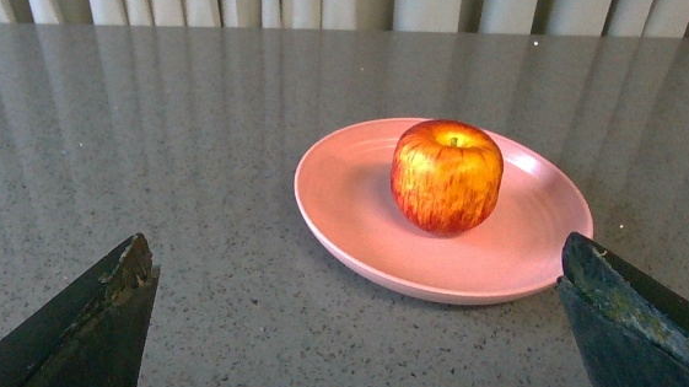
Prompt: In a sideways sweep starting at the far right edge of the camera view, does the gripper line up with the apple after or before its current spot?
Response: before

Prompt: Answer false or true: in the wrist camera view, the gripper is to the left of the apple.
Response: true

